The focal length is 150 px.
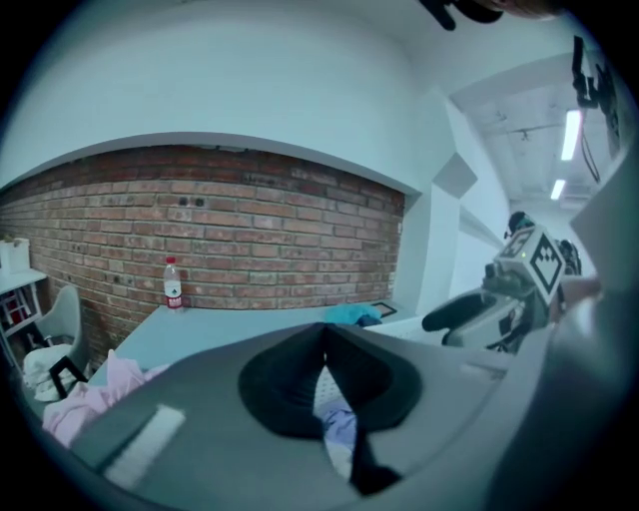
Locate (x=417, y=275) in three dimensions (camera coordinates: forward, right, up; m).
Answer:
(0.762, 0.549, -0.156)

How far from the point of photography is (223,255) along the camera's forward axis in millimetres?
545

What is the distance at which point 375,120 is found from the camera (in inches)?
22.84

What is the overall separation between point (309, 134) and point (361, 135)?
250 mm

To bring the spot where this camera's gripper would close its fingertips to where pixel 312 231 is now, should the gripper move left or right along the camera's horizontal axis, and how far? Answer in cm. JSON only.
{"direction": "left", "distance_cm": 4.8}

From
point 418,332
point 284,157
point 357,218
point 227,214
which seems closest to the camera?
point 418,332

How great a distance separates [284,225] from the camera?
625 millimetres

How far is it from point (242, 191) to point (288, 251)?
1.031ft

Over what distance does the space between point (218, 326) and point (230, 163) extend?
634mm

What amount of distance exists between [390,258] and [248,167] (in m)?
0.90

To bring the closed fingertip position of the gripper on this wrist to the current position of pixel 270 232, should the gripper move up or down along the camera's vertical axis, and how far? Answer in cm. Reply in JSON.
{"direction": "up", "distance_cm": 12.3}

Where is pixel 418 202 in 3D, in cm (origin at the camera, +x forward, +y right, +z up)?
(77.1, 57.2, 27.3)

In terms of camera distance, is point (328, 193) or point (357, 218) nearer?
point (328, 193)

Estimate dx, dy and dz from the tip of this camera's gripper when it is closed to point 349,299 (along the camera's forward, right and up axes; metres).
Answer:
(0.684, 0.151, -0.229)

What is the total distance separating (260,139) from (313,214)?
0.37m

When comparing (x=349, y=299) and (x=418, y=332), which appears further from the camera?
(x=349, y=299)

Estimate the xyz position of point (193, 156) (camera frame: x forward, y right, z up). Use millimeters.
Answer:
(445, -521, 378)

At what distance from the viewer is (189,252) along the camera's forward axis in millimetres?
490

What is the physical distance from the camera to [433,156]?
0.64 m

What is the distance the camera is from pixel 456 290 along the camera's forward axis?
1.27 metres

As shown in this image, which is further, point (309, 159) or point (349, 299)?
point (349, 299)

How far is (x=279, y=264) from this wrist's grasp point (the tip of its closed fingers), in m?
0.56

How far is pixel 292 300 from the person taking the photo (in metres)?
0.67

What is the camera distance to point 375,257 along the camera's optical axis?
82.8 cm

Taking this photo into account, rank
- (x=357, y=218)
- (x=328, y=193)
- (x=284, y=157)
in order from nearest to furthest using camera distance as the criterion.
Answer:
(x=284, y=157) → (x=328, y=193) → (x=357, y=218)

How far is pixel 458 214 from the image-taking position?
2.737ft

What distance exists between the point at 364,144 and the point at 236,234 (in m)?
0.67
